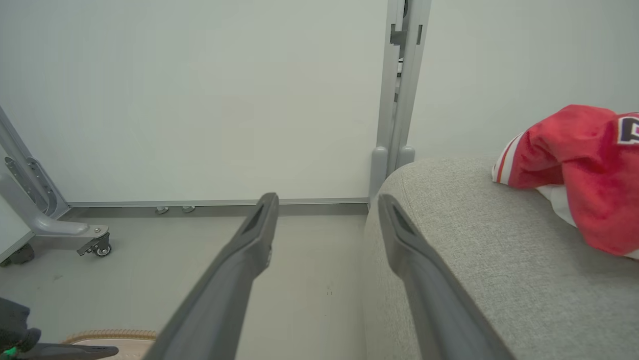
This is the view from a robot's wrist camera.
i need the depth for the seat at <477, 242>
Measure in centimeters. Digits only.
21.5
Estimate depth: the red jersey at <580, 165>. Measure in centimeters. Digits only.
18.0
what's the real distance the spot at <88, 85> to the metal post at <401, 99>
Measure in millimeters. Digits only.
716
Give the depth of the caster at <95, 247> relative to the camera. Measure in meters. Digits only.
0.633
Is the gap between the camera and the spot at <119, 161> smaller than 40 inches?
Yep
